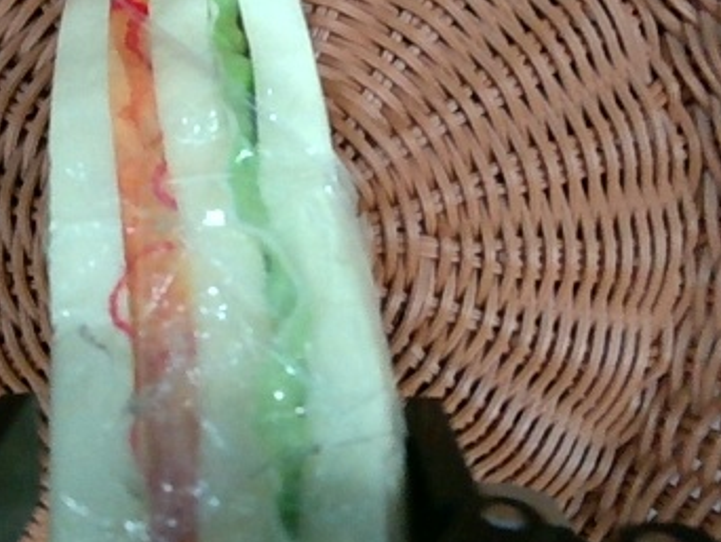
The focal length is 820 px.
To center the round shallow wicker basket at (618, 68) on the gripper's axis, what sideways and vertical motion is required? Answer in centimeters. 9.2 centimeters to the right / 6.9 centimeters up
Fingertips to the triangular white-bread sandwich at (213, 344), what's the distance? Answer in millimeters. 34 millimeters
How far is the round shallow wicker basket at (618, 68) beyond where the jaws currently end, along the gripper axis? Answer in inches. 1.7 inches
